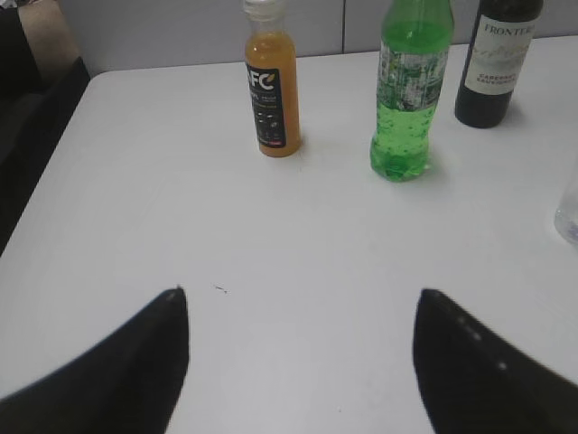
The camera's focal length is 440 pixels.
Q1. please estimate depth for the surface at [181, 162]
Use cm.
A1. 52.6 centimeters

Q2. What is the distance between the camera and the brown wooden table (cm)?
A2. not visible

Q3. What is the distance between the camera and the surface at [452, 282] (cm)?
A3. 39.0 centimeters

